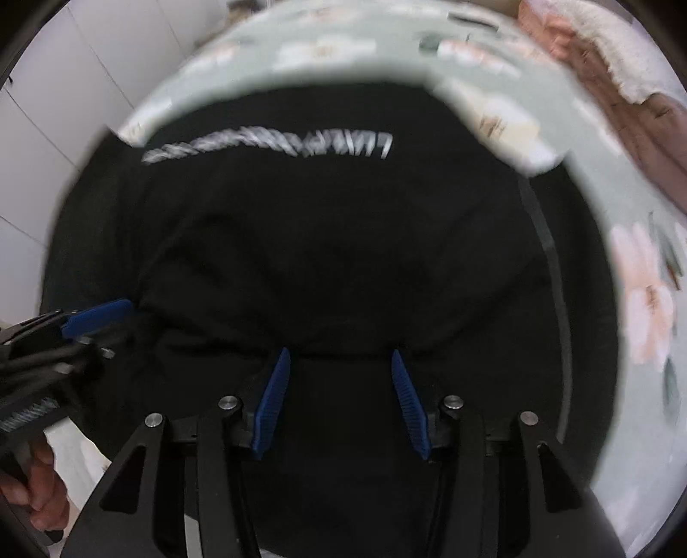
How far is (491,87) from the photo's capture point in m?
0.29

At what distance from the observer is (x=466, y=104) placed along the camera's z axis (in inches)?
10.63

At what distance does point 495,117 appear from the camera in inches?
10.19

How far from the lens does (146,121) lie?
36.5 centimetres

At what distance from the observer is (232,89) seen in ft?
1.12

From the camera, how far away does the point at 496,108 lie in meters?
0.27

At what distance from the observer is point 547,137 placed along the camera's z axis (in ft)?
0.80

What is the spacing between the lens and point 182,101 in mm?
362

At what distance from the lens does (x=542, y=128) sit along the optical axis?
0.826 ft
